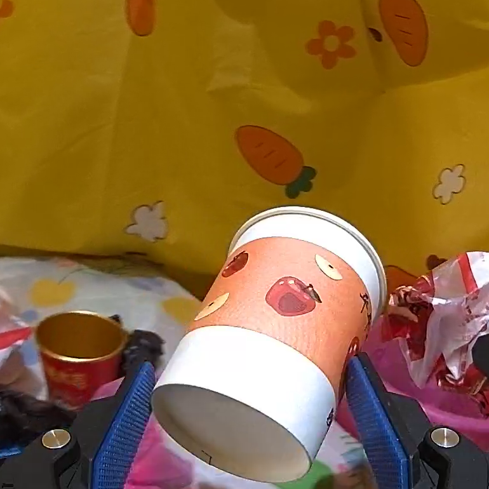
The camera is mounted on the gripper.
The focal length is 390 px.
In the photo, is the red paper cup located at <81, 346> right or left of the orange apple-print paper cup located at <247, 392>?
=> left
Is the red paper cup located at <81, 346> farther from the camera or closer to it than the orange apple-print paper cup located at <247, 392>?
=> farther
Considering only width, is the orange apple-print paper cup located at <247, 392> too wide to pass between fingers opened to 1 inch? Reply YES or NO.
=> YES
